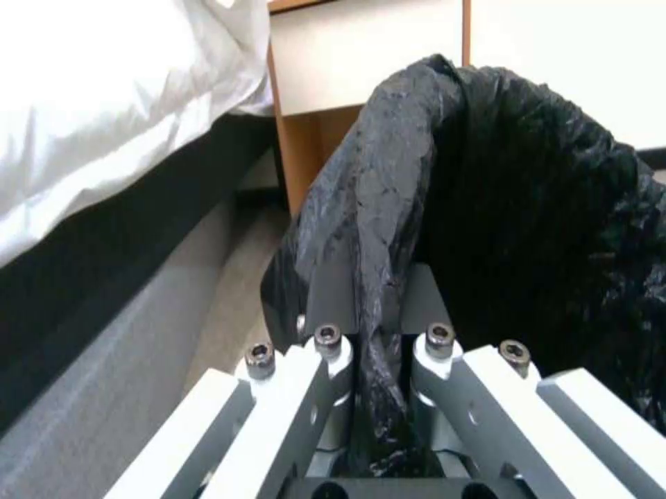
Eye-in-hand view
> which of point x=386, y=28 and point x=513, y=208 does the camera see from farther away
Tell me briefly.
Point x=386, y=28 is further away.
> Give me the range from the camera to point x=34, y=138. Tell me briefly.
It's about 275 mm away.
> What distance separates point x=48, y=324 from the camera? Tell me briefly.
344 mm or so.
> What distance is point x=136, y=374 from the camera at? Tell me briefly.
Depth: 458 mm.
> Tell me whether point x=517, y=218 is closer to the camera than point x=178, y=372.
Yes.
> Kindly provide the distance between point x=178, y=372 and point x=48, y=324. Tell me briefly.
Just about 259 mm.
